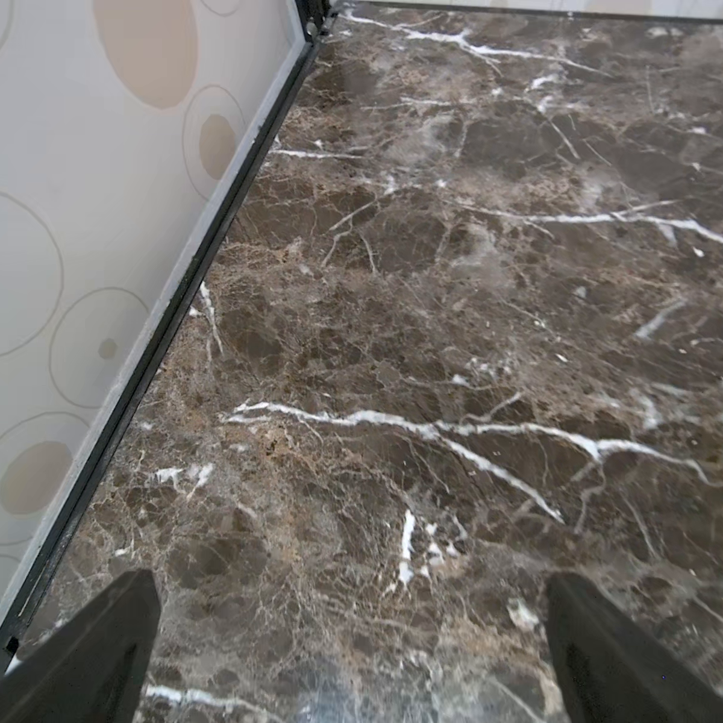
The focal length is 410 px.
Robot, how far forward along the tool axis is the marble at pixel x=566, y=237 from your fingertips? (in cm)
approx. 24.7cm
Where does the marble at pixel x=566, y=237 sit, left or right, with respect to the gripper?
right
